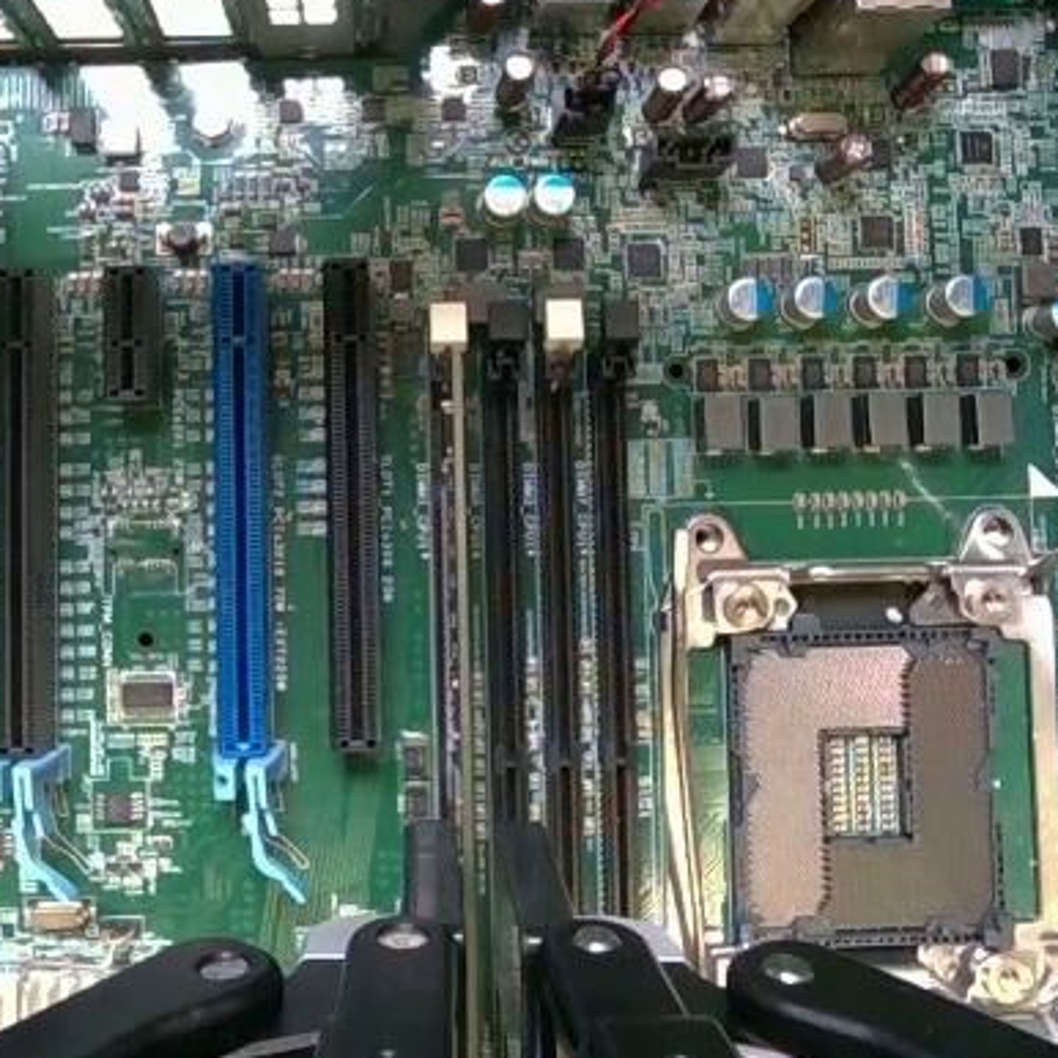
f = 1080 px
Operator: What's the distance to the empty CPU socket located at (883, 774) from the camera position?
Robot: roughly 8.0 in
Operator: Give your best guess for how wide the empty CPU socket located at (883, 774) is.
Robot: roughly 1.9 in
